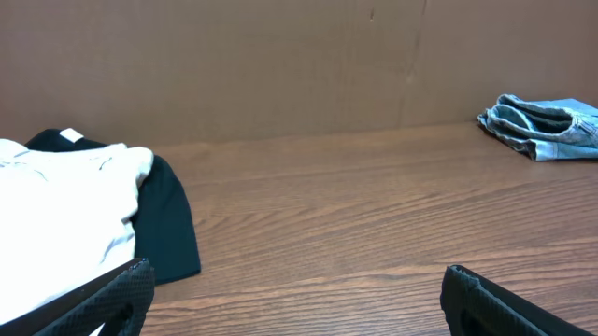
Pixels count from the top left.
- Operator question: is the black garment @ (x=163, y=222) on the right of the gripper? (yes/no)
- no
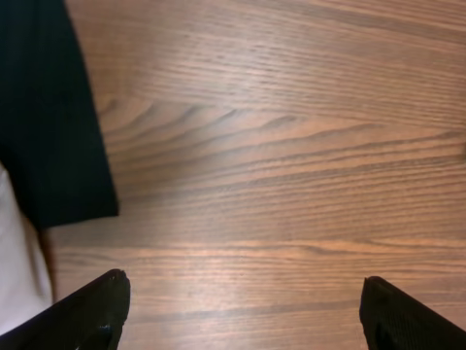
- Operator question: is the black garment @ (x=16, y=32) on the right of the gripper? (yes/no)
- no
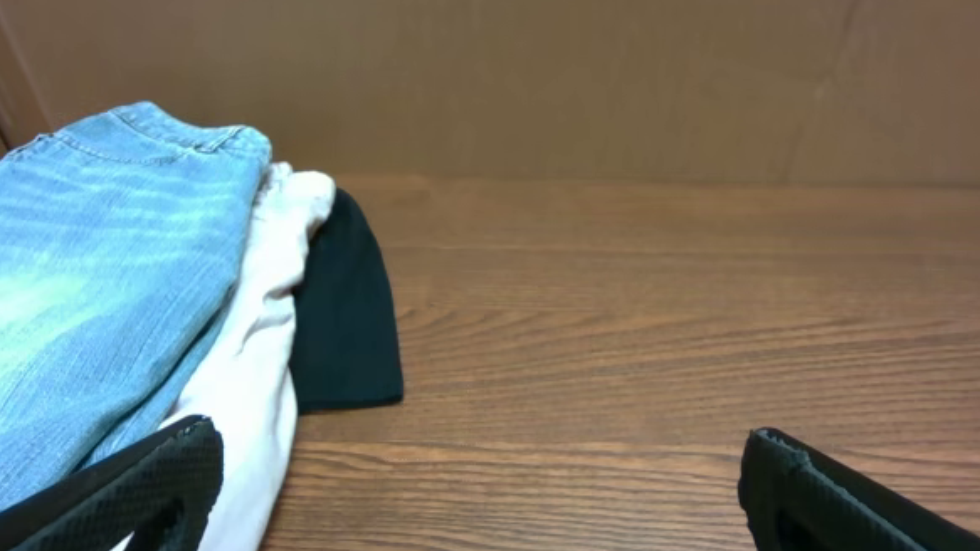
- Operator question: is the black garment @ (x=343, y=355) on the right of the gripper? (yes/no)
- no
